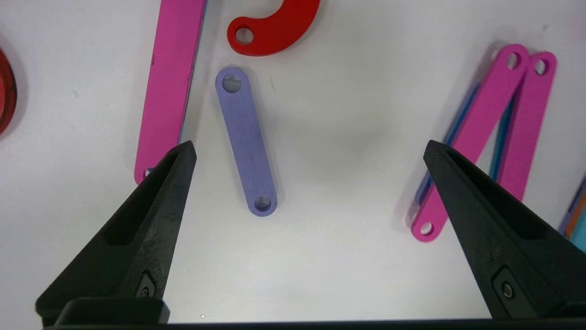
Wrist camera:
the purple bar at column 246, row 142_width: 2 centimetres
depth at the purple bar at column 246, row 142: 17 centimetres
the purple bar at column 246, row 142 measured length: 9 centimetres
